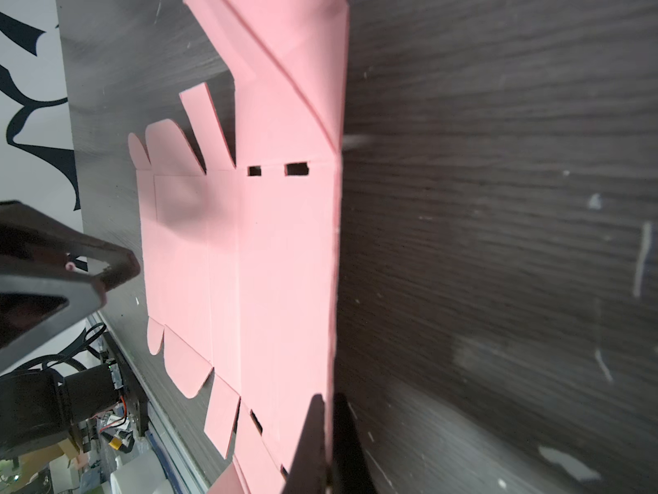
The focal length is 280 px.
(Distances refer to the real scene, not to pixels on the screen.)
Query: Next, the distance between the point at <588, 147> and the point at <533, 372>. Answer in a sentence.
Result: The point at <533, 372> lies at a distance from the point at <588, 147> of about 60 millimeters.
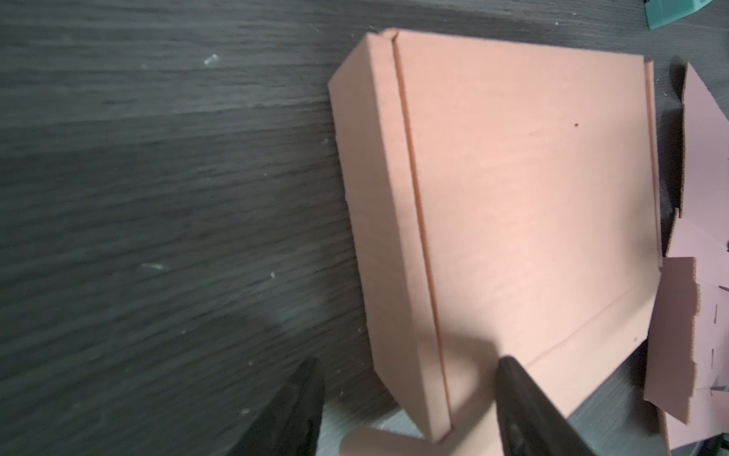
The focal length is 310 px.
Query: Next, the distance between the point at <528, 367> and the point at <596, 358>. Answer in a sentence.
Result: The point at <596, 358> lies at a distance from the point at <528, 367> of about 48 millimeters.
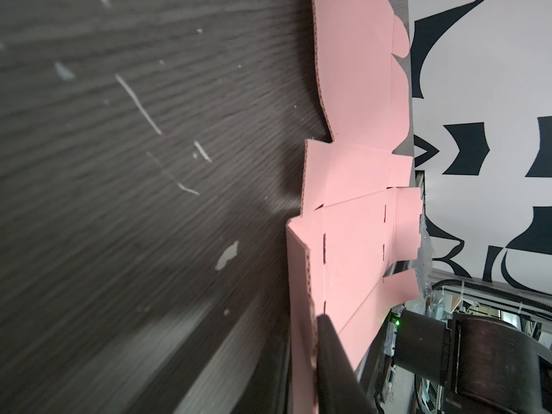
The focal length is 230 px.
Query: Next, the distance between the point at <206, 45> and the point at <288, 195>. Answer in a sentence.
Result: The point at <288, 195> lies at a distance from the point at <206, 45> of about 70 millimeters.
